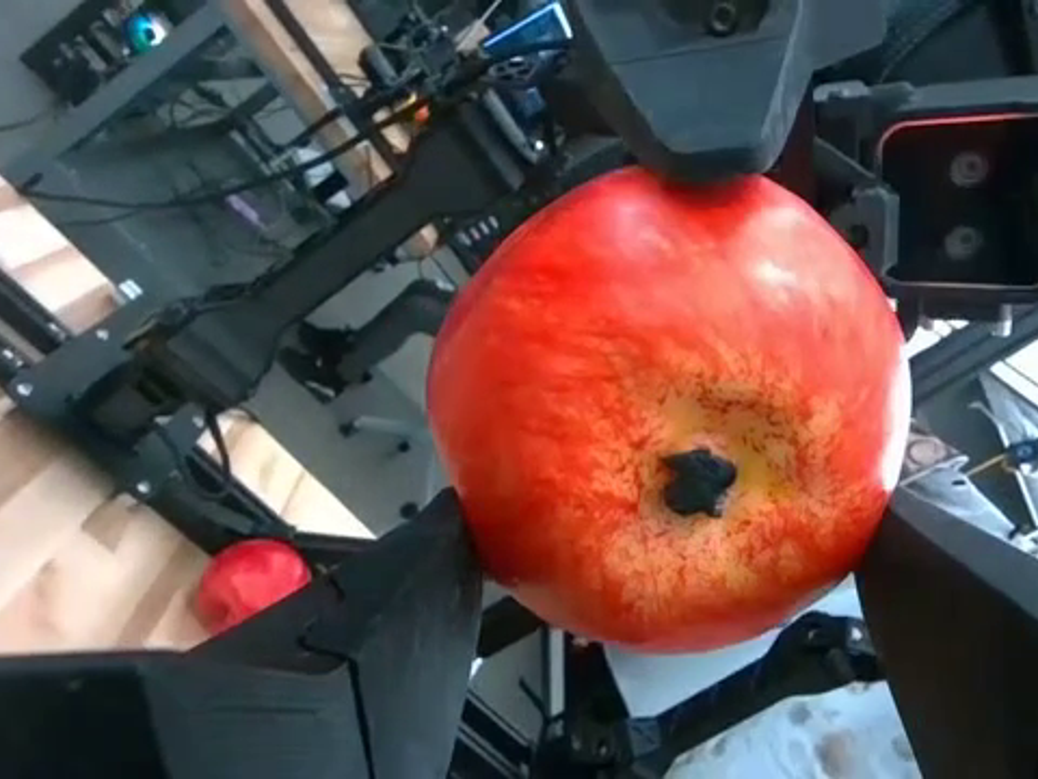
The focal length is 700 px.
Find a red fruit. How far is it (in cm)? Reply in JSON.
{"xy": [258, 572], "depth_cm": 54.8}
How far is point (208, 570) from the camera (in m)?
0.552
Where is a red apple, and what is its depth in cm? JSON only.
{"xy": [671, 377], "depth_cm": 8.4}
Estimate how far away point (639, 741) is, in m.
0.793
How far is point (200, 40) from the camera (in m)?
1.597
